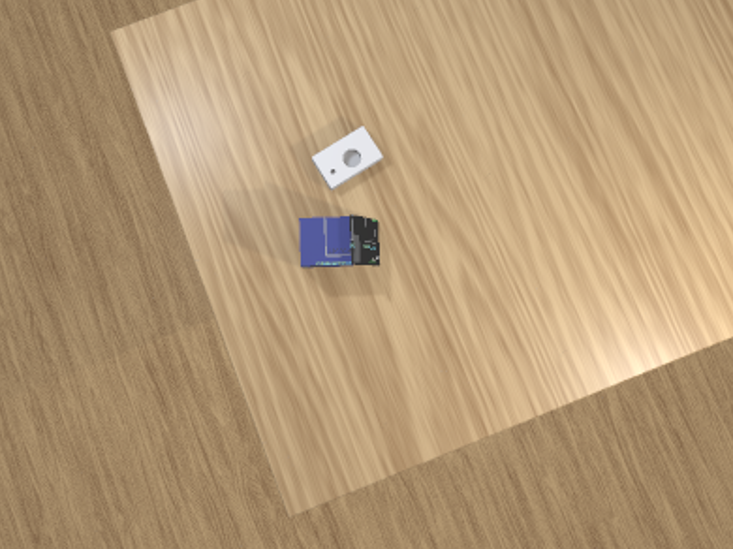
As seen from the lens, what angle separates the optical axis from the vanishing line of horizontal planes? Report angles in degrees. 86
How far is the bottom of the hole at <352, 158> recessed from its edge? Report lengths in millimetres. 15
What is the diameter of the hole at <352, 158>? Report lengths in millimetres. 26
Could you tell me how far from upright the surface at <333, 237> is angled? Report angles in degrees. 90
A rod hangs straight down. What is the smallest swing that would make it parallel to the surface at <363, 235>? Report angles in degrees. 29
